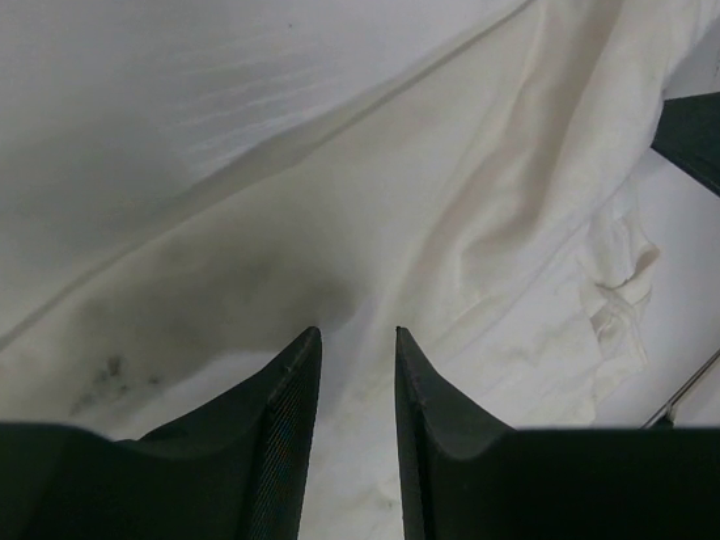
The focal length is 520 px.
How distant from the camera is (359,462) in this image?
210mm

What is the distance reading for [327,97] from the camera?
0.14m

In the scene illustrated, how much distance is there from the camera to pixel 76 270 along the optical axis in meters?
0.12

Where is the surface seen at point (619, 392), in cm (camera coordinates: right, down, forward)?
(19.8, 9.3, 38.2)

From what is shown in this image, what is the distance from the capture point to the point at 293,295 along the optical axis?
6.19 inches

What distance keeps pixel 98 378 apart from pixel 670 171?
29.9cm

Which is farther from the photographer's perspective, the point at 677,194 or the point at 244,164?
the point at 677,194

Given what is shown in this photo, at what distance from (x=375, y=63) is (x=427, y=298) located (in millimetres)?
79

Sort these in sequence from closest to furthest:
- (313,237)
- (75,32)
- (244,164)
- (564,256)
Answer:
1. (75,32)
2. (244,164)
3. (313,237)
4. (564,256)

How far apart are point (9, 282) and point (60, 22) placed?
5.4 cm

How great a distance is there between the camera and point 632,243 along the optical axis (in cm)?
28.7

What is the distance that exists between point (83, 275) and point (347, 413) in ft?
0.36

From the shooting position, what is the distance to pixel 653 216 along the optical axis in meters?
0.29

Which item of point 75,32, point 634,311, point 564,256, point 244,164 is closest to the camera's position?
point 75,32

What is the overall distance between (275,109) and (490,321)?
0.11 metres

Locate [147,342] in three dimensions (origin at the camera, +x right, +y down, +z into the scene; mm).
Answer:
(-55, 19, 134)

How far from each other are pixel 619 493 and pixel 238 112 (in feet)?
0.39

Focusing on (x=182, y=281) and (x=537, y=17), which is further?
(x=537, y=17)

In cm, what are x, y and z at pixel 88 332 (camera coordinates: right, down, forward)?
(-6.5, 1.5, 12.4)

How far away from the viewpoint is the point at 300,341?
13.2 cm

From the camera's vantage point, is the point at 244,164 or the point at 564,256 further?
the point at 564,256

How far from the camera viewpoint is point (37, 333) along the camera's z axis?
11.8 centimetres

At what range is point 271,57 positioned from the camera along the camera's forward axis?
0.411ft
